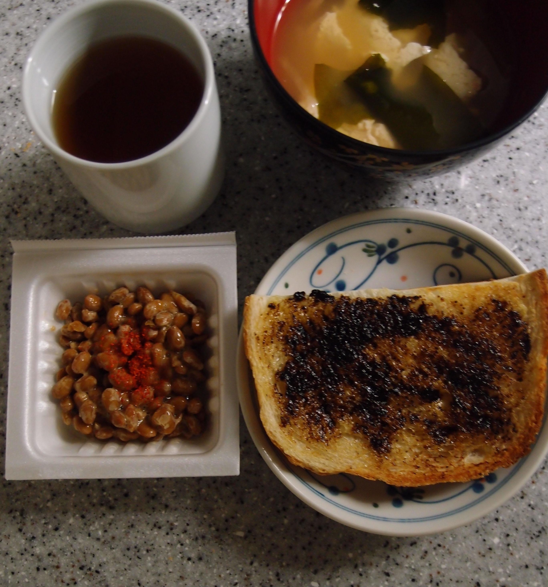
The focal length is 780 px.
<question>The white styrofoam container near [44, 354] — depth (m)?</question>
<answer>Somewhere near 0.328 metres.</answer>
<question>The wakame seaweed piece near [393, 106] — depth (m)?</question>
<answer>Somewhere near 0.304 metres.</answer>
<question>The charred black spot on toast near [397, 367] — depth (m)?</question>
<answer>Somewhere near 0.312 metres.</answer>
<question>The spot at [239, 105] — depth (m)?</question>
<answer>Somewhere near 0.352 metres.</answer>
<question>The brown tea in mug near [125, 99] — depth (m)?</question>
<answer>Somewhere near 0.303 metres.</answer>
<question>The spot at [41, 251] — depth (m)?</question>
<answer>Somewhere near 0.330 metres.</answer>
